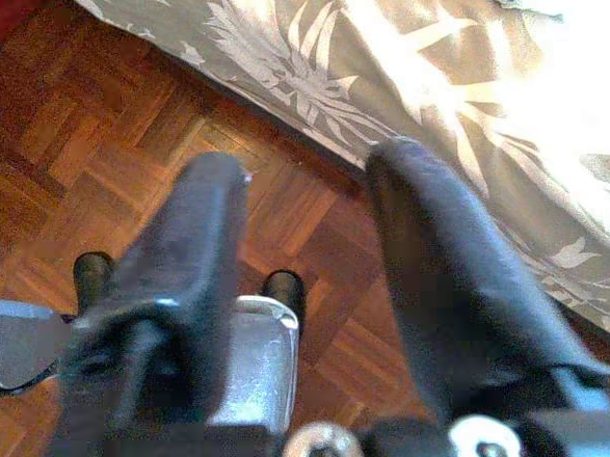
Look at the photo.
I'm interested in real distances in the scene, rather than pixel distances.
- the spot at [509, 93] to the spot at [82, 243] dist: 0.682 m
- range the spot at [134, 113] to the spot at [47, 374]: 0.426 m
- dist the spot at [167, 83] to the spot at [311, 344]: 0.494 m
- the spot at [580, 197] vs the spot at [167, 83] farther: the spot at [167, 83]
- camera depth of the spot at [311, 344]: 0.683 m
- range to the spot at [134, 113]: 0.696 m
